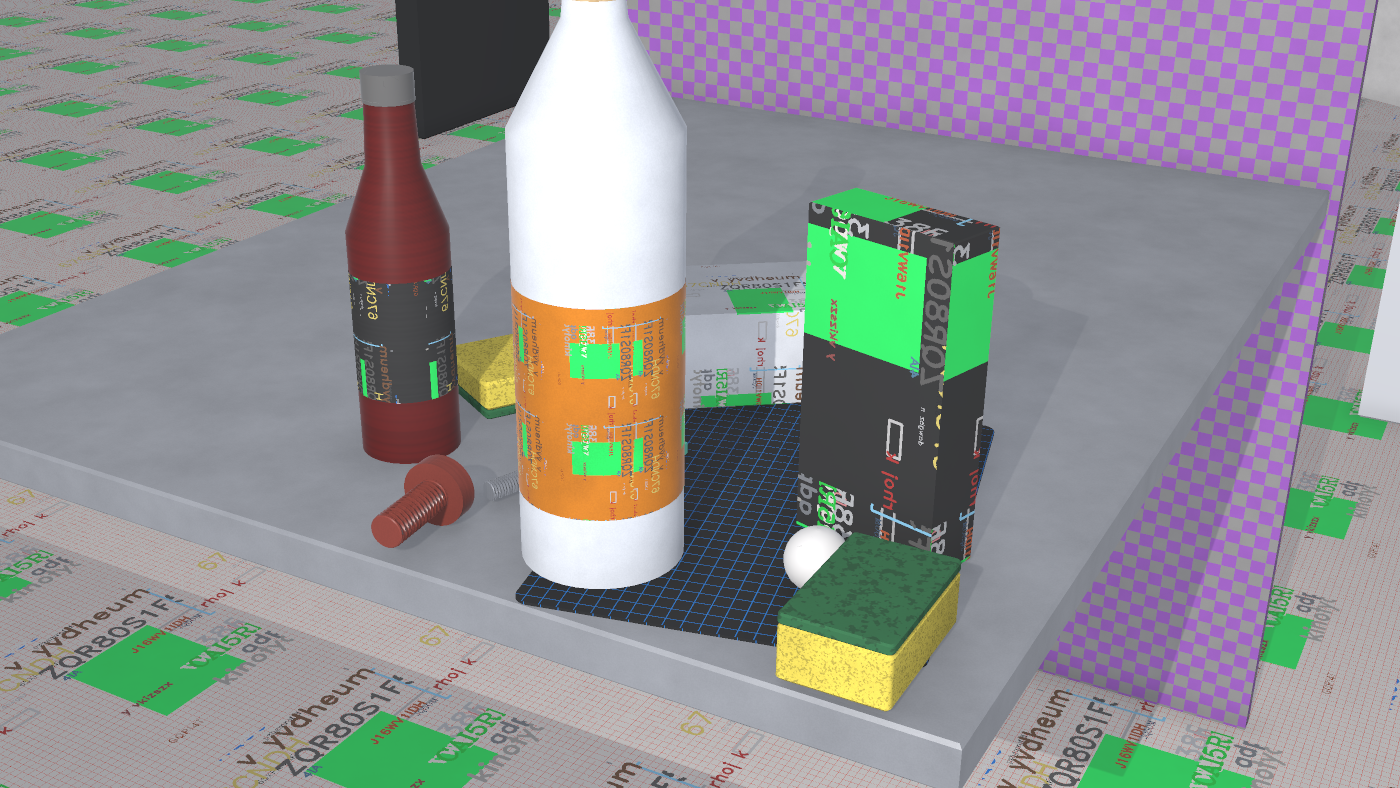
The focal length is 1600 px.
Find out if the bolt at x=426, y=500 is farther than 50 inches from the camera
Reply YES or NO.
NO
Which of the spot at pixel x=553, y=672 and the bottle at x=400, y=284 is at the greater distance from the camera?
The spot at pixel x=553, y=672
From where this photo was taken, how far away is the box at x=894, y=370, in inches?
31.9 inches
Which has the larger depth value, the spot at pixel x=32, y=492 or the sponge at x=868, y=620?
The spot at pixel x=32, y=492
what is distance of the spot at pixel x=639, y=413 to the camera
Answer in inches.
31.3 inches
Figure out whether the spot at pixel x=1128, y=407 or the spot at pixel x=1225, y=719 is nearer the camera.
The spot at pixel x=1128, y=407
